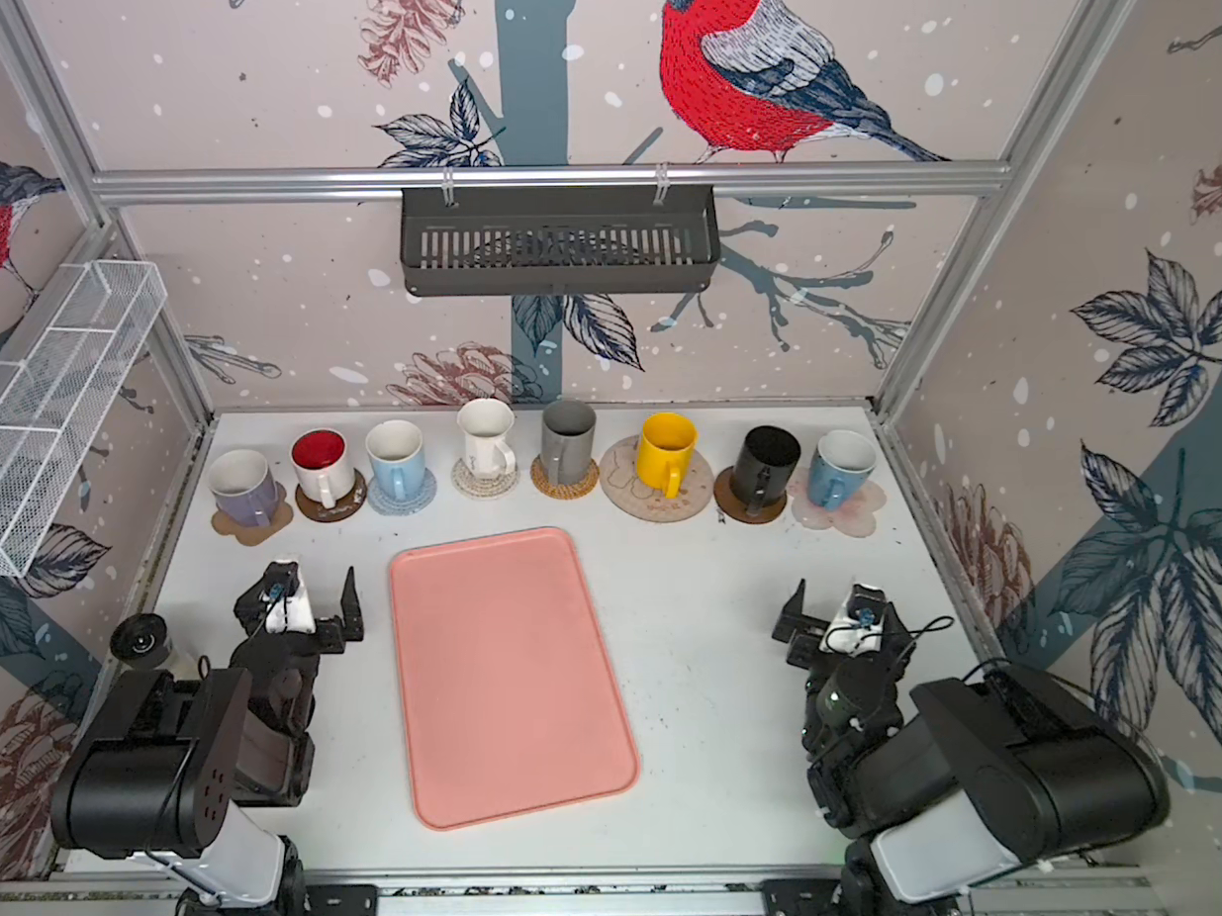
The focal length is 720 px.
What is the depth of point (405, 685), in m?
0.91
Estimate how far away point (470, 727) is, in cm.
88.2
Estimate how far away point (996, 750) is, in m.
0.48
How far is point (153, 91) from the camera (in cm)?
86.7
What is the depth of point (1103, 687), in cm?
81.5
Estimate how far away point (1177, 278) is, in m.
0.70
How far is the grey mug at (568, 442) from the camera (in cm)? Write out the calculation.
True size ≈ 13.0 cm
Edges: (568, 399), (568, 485)
Apparent size = 485 − 399 = 86 px
Distance from the camera = focal length × true size / apparent size = 720 × 13.0 / 86 = 108.8 cm
